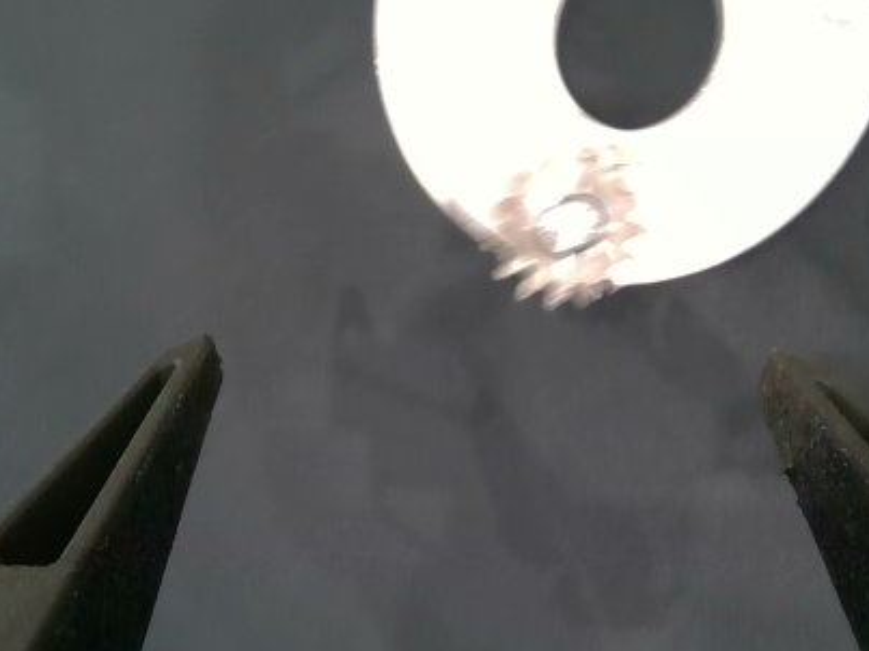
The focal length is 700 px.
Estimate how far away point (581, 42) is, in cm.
20.2
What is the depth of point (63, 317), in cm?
23.6
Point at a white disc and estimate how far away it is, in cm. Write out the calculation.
Position in the image: (716, 173)
Edge pixels: (402, 151), (850, 151)
Size in the image = 850 − 402 = 448 px
Real size ≈ 13.1 cm
Depth = focal length × real size ÷ size in the image = 700 × 13.1 ÷ 448 = 20.5 cm
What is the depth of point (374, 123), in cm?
21.2
